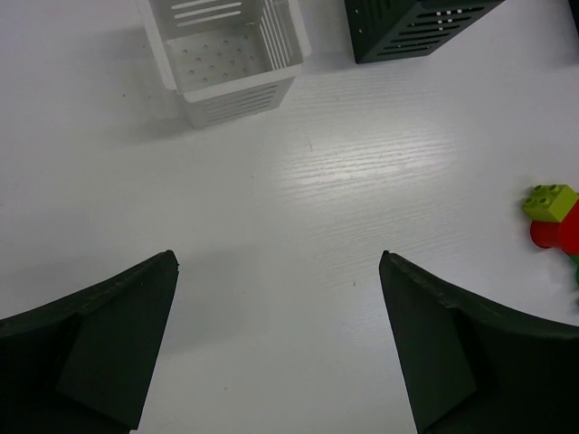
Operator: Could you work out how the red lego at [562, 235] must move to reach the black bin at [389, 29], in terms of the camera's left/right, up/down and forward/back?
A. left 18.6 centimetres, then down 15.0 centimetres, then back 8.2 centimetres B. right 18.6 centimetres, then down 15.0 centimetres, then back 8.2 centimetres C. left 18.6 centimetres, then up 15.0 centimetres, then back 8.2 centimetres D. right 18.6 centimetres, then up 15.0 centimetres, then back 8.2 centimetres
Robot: C
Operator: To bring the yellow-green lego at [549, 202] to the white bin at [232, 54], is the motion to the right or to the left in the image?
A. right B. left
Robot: B
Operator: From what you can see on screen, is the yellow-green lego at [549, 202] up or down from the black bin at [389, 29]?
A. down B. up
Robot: A
